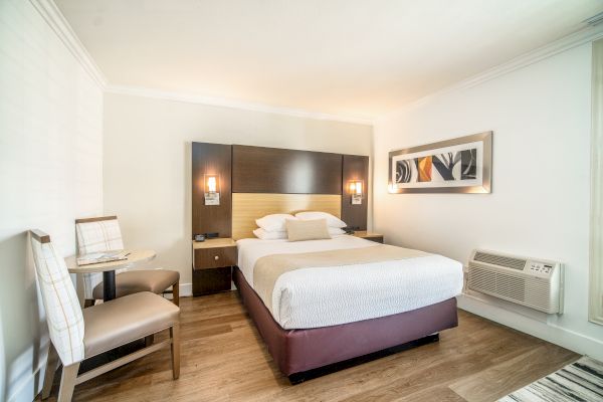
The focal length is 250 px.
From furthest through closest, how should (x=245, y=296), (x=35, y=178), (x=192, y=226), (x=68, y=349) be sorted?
1. (x=192, y=226)
2. (x=245, y=296)
3. (x=35, y=178)
4. (x=68, y=349)

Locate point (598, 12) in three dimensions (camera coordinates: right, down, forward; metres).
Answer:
(2.23, -1.41, 1.90)

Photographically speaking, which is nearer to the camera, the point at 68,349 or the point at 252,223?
the point at 68,349

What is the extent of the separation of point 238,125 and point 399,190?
2.62 m

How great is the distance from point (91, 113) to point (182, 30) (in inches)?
59.9

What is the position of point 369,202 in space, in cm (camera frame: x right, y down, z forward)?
(121, 3, 454)

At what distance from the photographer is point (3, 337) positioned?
1.42 metres

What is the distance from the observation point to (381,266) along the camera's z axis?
81.4 inches

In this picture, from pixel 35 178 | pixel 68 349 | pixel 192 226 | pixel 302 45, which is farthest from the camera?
pixel 192 226

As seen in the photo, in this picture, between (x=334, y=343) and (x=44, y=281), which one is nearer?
(x=44, y=281)

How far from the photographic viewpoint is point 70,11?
1.89 metres

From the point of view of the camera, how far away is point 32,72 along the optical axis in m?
1.72

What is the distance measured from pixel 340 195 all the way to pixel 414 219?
3.87 ft

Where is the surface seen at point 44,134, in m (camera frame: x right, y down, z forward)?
(-1.90, -0.49, 1.88)

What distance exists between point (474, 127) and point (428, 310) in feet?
7.04

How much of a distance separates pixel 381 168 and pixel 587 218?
8.41ft

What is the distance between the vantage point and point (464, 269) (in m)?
3.00

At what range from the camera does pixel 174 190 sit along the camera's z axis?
3.37 metres

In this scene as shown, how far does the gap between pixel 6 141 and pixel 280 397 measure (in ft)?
7.50

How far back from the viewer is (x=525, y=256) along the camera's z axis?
249cm

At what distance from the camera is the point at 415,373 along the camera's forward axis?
1901 millimetres

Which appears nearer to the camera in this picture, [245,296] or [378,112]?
[245,296]

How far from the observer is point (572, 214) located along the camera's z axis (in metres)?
2.21
